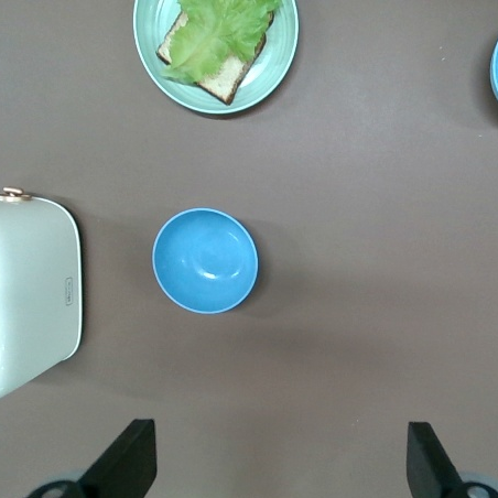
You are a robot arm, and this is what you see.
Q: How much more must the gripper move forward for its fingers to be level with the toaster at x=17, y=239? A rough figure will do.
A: 31cm
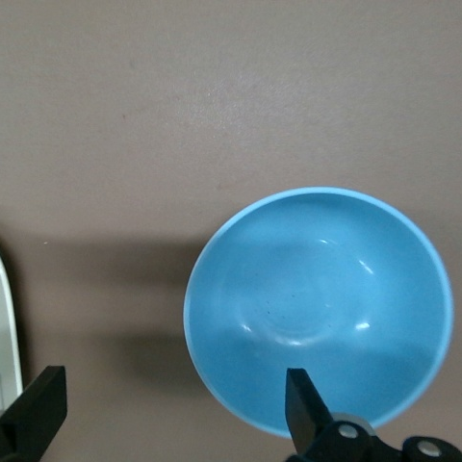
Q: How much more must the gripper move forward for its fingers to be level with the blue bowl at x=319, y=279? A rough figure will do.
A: 7cm
